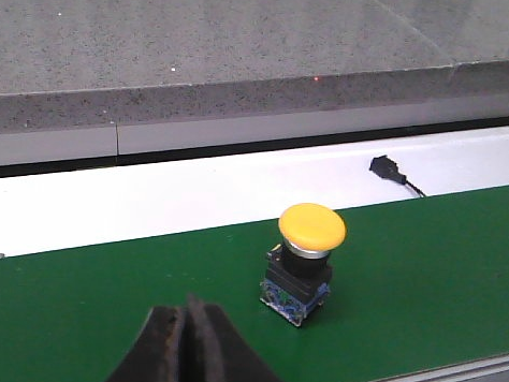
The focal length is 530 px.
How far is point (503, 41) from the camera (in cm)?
63.4
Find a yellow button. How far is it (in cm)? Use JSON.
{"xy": [311, 226], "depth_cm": 30.5}
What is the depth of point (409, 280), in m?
0.378
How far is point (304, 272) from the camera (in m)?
0.316
